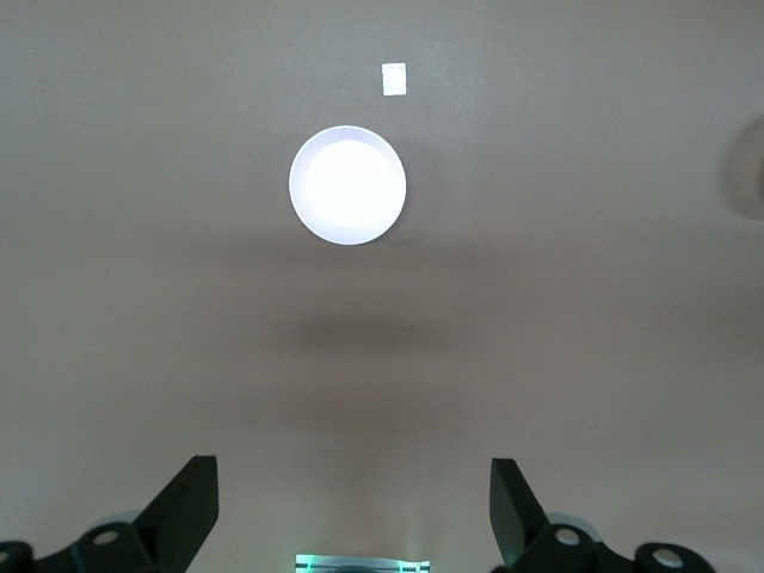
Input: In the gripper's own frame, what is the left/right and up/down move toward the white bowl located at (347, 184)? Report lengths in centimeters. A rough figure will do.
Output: Left 3 cm, up 15 cm
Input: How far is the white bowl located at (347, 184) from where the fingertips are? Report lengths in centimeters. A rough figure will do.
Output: Approximately 39 cm
